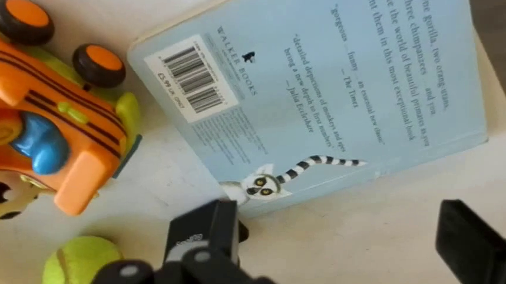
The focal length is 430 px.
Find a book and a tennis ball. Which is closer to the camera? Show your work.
Book: pixel (311, 82), depth ~ 27.2 cm
Tennis ball: pixel (73, 265), depth ~ 33.9 cm
Depths: 27.2 < 33.9
Closer: book
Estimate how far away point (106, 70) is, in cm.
24.0
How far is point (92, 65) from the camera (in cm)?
23.6
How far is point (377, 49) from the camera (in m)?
0.257
